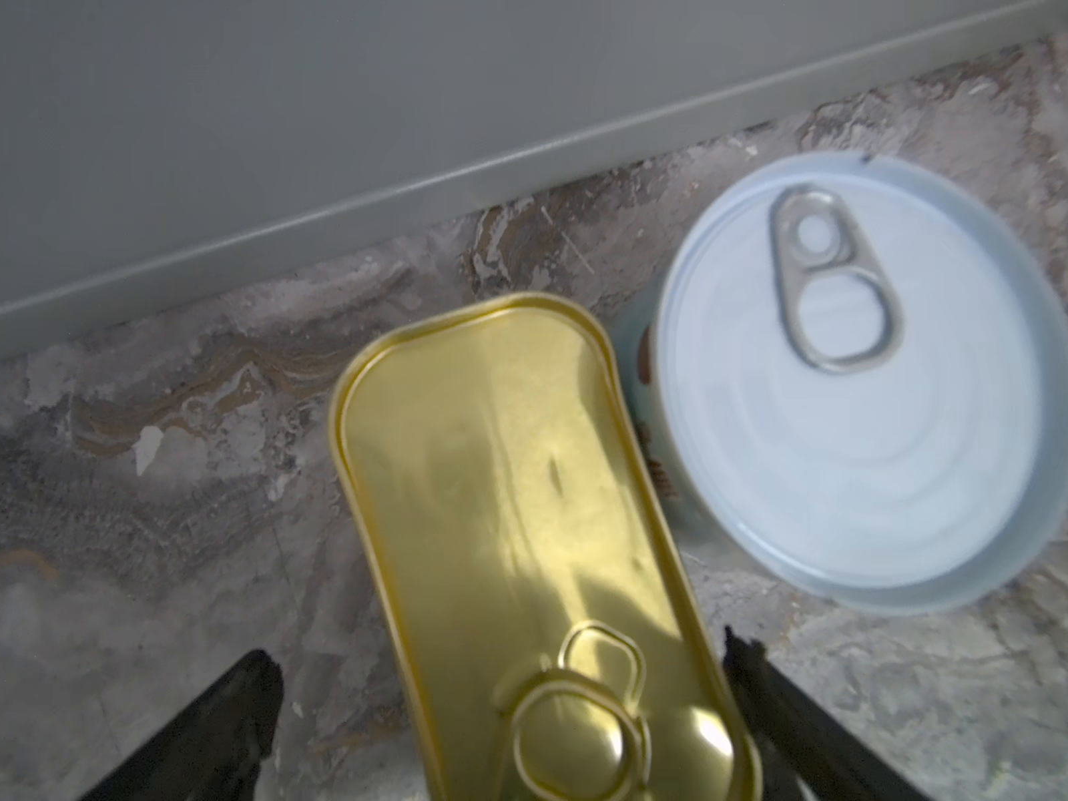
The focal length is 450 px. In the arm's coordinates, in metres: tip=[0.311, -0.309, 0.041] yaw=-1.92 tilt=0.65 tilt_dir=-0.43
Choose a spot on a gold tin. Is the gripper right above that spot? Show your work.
Gold tin: pixel (526, 519)
Spot straight below the gripper: (491, 672)
Offset right in the picture ~ 0.006 m
Offset up in the picture ~ 0.030 m
Picture right, in the arm's axes = (cos(yaw), sin(yaw)) = (cos(-1.92), sin(-1.92)) = (-0.342, -0.940)
Picture up, in the arm's axes = (-sin(yaw), cos(yaw)) = (0.940, -0.342)
Move = offset right * picture right + offset up * picture up = 0.006 * (-0.342, -0.940) + 0.030 * (0.940, -0.342) = (0.026, -0.016) m
Goal = tip + move = (0.311, -0.309) + (0.026, -0.016) = (0.337, -0.325) m
Distance to move = sqrt(0.026**2 + (-0.016)**2) = 0.031 m
Lined up (within 0.02 m)? 0.031 >= 0.02, so no
